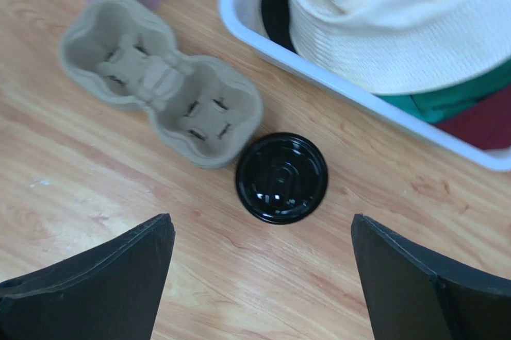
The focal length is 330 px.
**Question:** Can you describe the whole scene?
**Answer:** A glossy round black lid sits on a wooden surface, right beside a grey molded carrier with two cup holders. A light-colored bin at the upper right holds fabric items in white, green and dark red. Two dark gripper fingers reach in from the bottom corners.

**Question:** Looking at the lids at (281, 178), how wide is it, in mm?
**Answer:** 95 millimetres.

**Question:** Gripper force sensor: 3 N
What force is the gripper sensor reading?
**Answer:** The gripper force sensor reads 3 N.

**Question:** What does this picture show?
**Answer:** It shows a wooden surface with a round black lid, a grey molded cup carrier and a light-colored bin holding cloth items, seen between two dark gripper fingers.

